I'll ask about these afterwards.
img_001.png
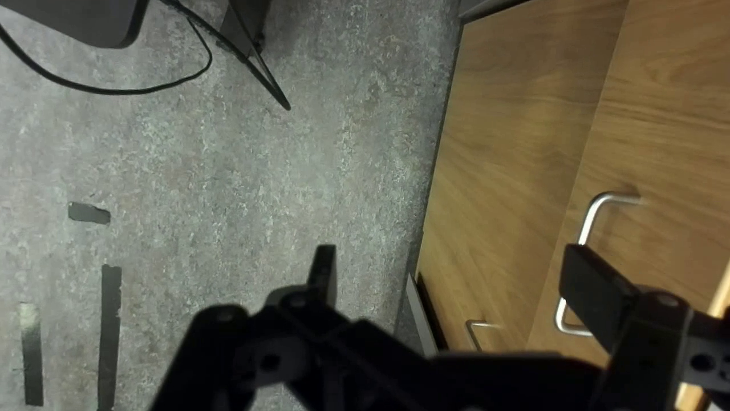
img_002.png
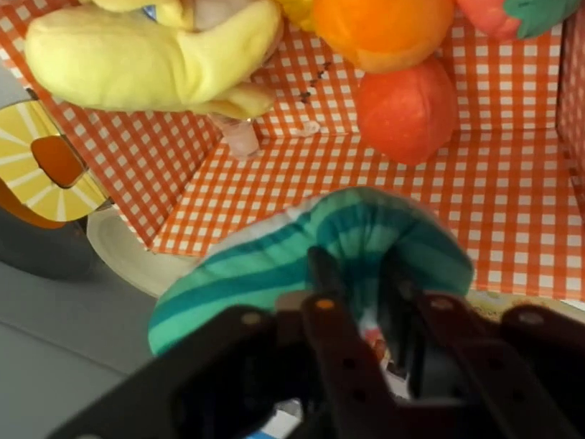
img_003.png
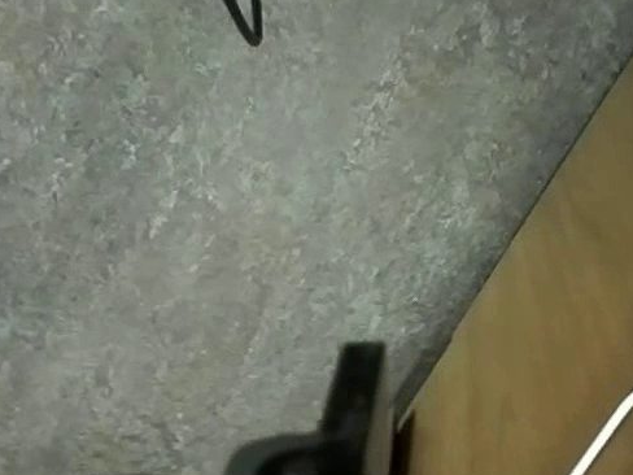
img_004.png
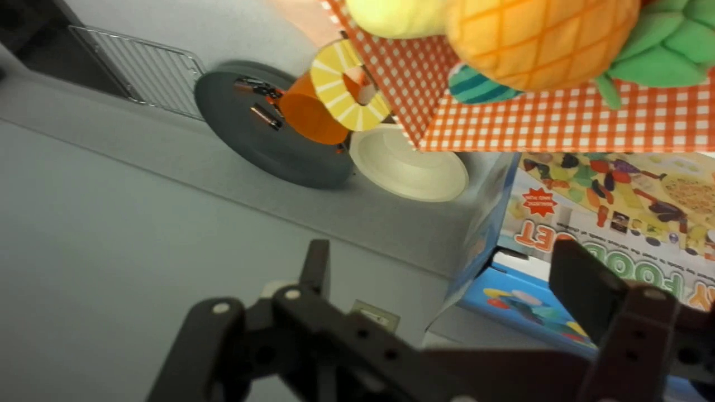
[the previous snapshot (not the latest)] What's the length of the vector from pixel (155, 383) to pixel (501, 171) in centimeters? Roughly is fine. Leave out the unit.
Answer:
56
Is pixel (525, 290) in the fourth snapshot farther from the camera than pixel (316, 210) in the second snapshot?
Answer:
yep
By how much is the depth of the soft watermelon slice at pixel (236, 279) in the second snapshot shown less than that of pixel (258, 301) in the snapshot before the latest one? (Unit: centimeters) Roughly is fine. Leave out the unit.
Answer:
112
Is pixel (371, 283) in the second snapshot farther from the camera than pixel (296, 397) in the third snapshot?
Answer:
nope
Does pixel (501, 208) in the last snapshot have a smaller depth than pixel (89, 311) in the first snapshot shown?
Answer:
yep
